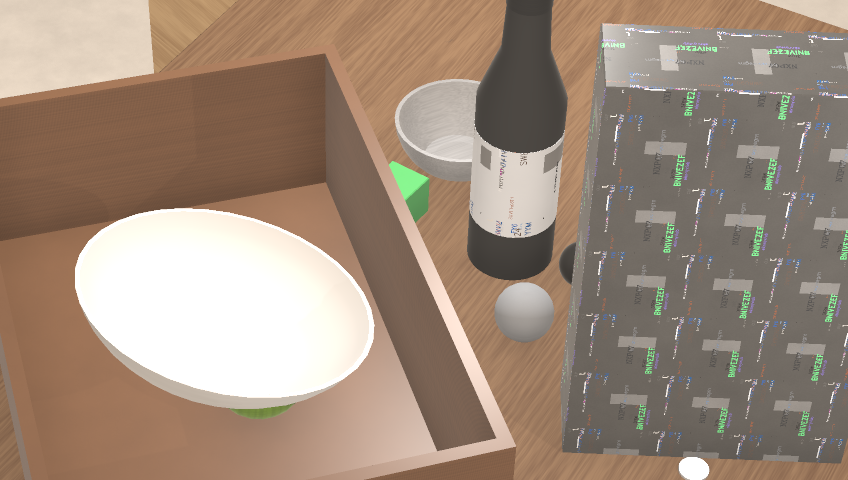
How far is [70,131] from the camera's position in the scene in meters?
1.332

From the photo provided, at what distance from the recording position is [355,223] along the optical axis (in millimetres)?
1360

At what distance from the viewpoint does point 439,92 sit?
4.813ft

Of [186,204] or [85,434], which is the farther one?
[186,204]

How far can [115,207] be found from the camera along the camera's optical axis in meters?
1.388

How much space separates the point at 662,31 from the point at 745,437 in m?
0.289

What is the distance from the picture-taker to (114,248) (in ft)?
3.968

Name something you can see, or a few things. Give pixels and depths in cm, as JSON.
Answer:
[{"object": "coin", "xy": [693, 469], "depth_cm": 124.4}, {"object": "bowl", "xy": [223, 307], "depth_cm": 123.5}]

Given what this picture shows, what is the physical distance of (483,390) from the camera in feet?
3.699

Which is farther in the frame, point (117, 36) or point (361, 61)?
point (117, 36)

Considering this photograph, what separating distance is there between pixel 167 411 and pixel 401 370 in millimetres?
154

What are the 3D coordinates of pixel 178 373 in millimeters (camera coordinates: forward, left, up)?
(1171, 145, -79)

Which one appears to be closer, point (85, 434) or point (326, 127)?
point (85, 434)

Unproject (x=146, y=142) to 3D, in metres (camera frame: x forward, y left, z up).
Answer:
(1.358, 0.190, 0.067)

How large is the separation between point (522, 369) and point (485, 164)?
13.7 centimetres

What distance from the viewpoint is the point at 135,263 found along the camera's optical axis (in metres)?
1.221

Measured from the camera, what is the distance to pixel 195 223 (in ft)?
4.093

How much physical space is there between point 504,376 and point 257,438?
0.169 m
